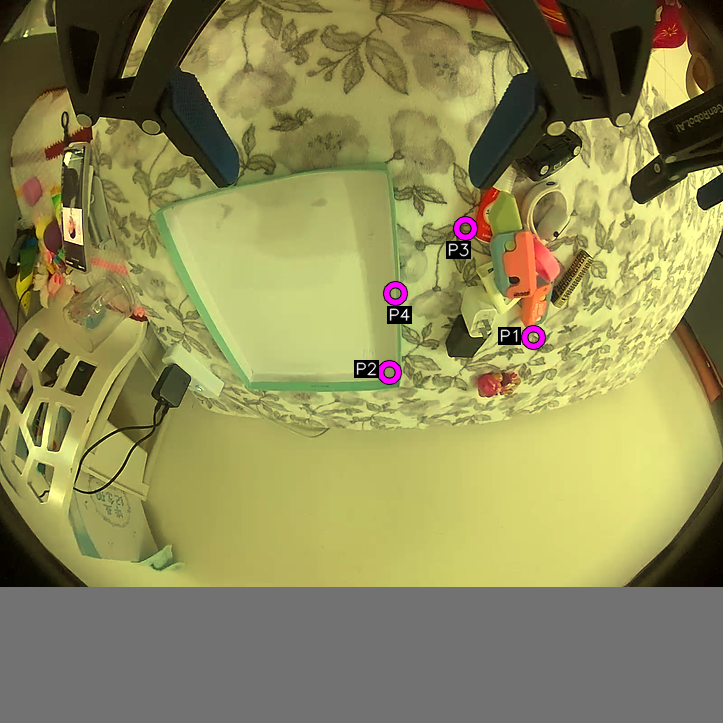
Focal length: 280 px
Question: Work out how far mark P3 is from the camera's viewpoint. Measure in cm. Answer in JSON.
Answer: {"answer_cm": 26.3}

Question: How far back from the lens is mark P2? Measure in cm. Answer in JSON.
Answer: {"answer_cm": 38.0}

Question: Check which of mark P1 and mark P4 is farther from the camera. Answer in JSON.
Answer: {"answer": "mark P1"}

